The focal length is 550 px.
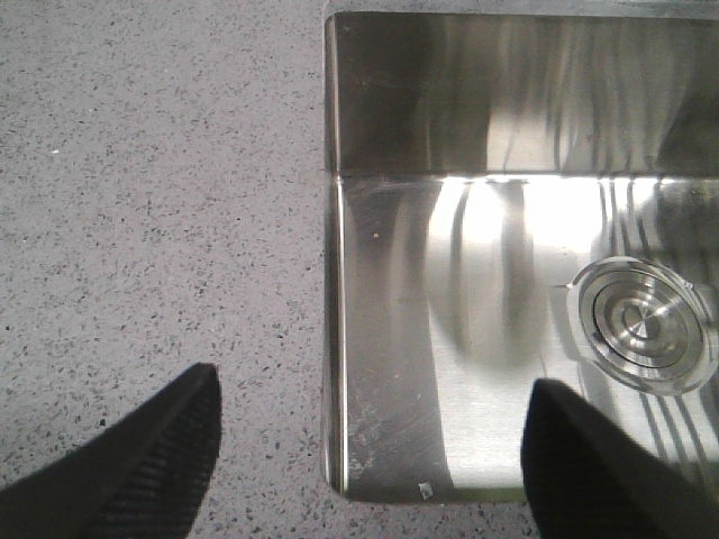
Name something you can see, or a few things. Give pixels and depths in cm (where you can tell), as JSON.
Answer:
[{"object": "speckled countertop", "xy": [136, 168], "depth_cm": 31.2}, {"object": "sink", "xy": [334, 282]}]

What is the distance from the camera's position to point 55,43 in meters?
0.36

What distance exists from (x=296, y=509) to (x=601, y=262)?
0.42 m

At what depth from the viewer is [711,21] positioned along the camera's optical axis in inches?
16.90

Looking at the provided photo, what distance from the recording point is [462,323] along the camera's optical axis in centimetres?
47.2

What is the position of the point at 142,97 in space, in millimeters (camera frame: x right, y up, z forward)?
(-125, 92, 340)

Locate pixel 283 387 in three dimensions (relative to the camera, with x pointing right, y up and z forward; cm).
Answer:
(-2.9, -6.4, 25.2)

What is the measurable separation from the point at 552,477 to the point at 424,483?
0.35 metres

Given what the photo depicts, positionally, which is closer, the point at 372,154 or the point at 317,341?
the point at 317,341

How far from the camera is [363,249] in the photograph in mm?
506

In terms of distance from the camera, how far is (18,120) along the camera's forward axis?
0.33 metres

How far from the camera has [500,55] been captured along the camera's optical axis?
0.45m

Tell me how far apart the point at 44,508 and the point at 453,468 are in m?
0.41

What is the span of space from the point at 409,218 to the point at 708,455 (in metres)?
0.32

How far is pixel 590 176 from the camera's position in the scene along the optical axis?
586 millimetres

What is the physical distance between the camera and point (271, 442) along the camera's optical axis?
0.24 m

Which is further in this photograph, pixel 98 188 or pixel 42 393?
pixel 98 188

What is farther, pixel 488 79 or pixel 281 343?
pixel 488 79
